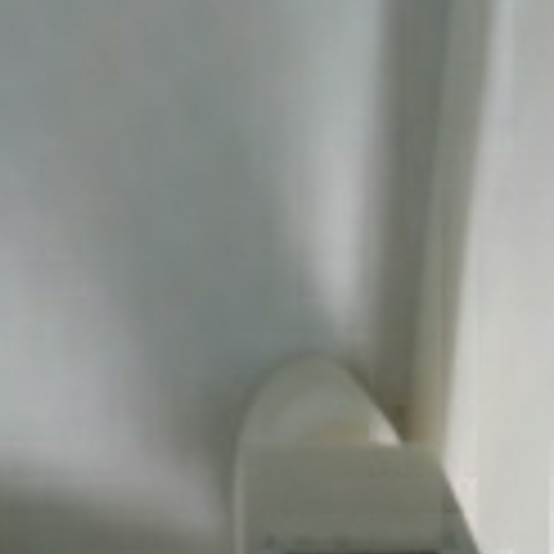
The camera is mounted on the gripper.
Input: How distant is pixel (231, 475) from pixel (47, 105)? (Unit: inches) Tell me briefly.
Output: Looks like 2.2 in.
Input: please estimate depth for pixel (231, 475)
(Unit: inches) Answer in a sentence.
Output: The depth is 5.8 in.
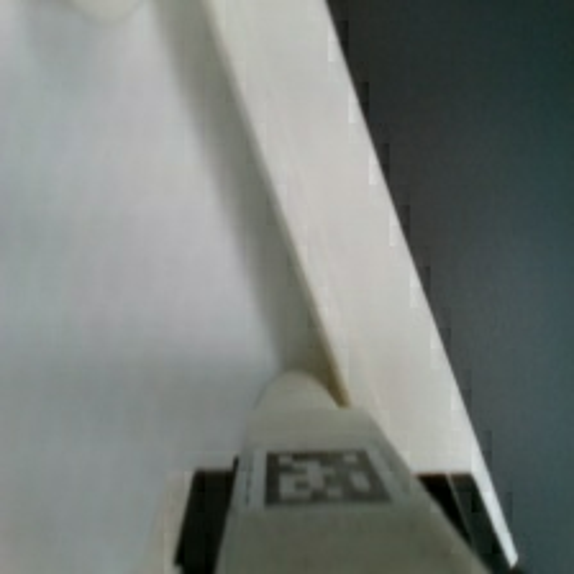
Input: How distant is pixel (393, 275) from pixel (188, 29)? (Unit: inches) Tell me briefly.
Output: Looks like 3.1 in.
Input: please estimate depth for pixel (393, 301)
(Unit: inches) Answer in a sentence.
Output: The depth is 4.4 in.
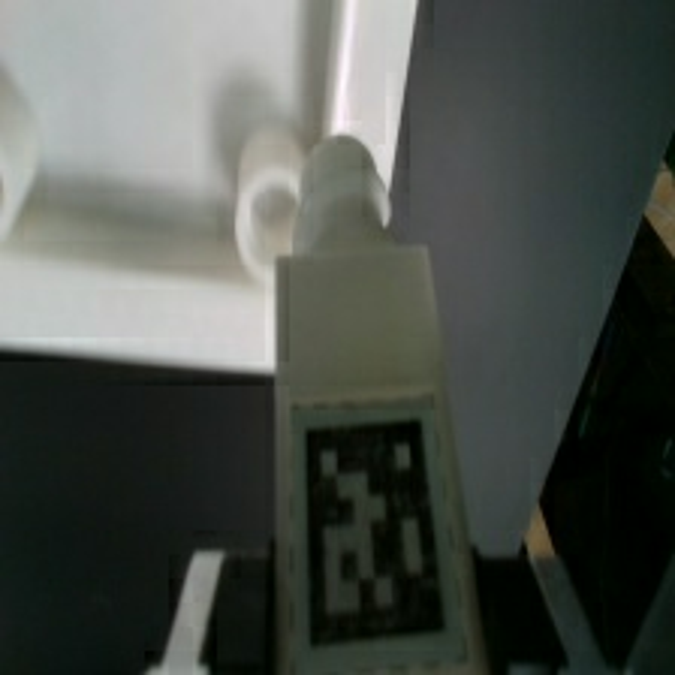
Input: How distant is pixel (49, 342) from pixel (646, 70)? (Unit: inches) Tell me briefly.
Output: Looks like 10.9 in.
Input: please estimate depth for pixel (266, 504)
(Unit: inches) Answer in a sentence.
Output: The depth is 11.6 in.
